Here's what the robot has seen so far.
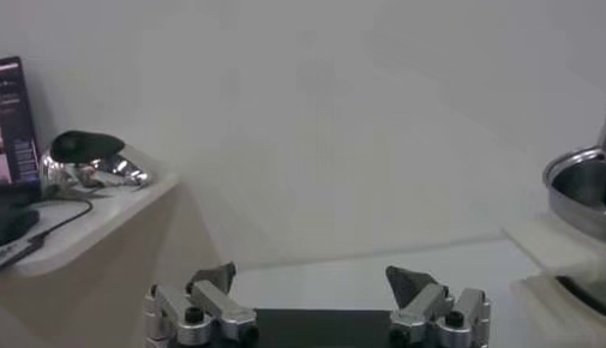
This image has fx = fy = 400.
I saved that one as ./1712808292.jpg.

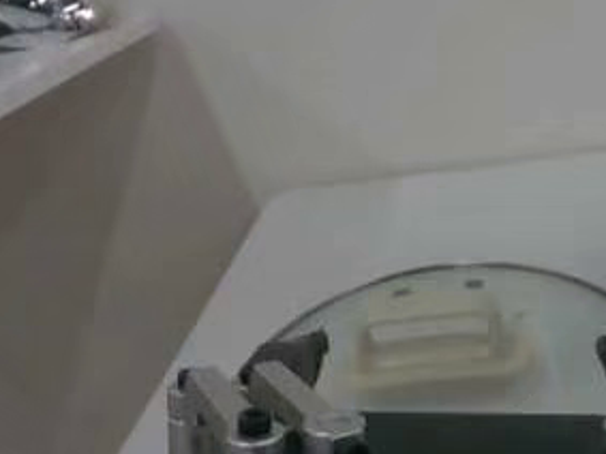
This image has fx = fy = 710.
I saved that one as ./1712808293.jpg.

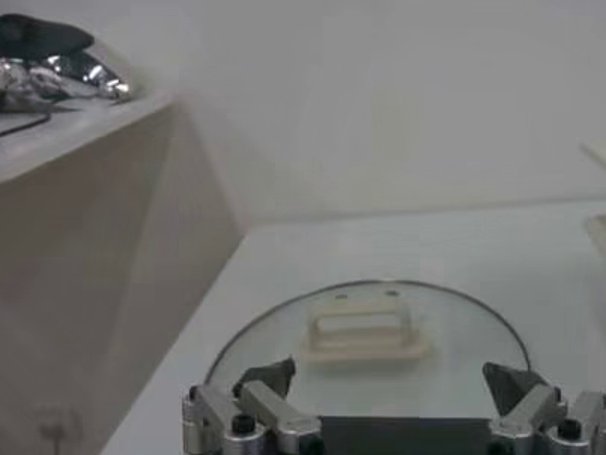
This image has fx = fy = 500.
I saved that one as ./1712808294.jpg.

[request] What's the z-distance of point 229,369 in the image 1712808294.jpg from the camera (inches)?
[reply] Close to 17.9 inches.
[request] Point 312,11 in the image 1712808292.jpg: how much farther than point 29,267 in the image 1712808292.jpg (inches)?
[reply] 8.8 inches more distance.
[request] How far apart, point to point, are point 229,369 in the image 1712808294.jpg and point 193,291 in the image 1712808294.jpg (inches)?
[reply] Somewhere around 16.1 inches.
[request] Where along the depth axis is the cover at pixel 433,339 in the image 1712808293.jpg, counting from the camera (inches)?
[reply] The cover at pixel 433,339 in the image 1712808293.jpg sits about 16.3 inches away.
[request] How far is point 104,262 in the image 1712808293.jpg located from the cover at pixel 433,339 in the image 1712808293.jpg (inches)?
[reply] Roughly 21.8 inches in a straight line.
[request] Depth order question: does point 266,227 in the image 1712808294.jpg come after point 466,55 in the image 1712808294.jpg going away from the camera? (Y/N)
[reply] Y
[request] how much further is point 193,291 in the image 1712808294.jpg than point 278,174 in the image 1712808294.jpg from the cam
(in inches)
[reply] Close to 4.6 inches.
